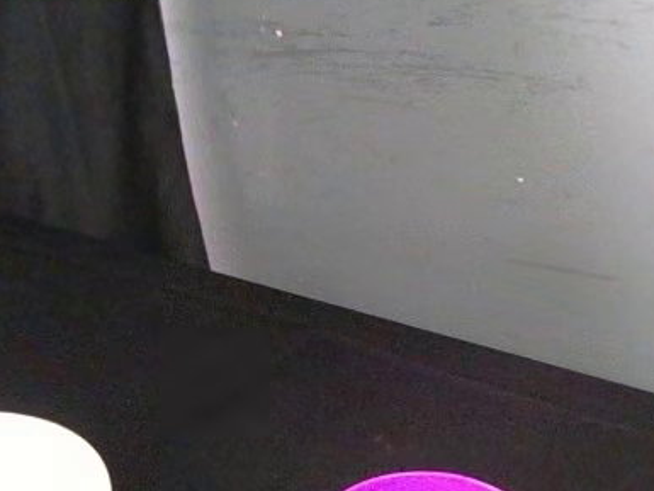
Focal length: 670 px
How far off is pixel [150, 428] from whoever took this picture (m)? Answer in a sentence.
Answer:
The depth of pixel [150, 428] is 0.365m.
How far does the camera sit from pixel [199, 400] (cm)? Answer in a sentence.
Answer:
The camera sees pixel [199, 400] at a depth of 38.7cm.
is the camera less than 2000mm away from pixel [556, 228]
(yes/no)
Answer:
yes
